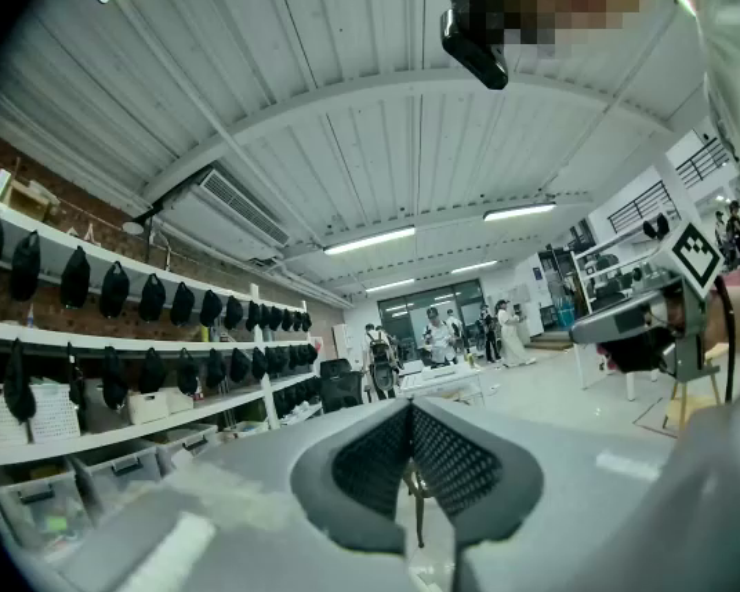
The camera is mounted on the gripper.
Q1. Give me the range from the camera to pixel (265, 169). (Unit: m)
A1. around 1.647 m

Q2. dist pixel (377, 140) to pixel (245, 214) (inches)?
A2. around 53.8 in

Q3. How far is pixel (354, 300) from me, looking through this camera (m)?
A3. around 5.055 m

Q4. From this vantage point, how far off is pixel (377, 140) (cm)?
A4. around 153.9 cm

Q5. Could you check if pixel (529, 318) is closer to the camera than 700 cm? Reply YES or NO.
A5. YES

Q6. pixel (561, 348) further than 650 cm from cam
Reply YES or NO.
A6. NO

